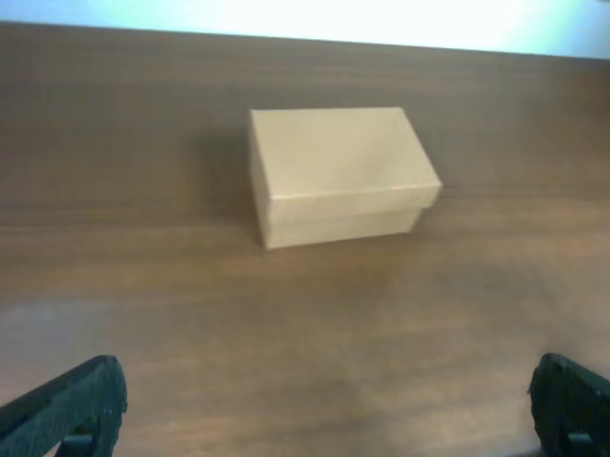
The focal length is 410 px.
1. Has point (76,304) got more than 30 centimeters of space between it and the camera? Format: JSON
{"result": true}
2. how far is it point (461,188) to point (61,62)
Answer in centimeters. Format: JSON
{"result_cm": 63.5}
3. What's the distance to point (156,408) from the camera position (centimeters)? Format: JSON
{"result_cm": 38.6}
